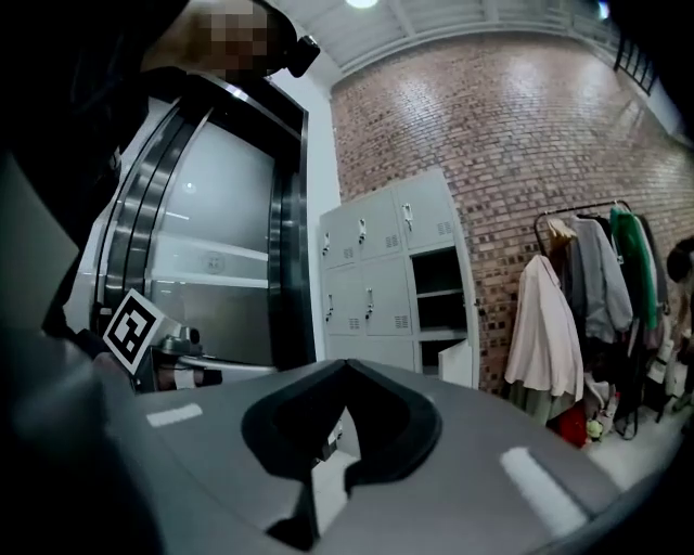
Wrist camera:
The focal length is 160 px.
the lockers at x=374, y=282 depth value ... 0.933 m.
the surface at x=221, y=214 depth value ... 0.832 m.
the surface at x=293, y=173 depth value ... 1.219 m.
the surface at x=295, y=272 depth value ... 1.050 m.
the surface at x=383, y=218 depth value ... 0.951 m.
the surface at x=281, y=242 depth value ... 1.168 m.
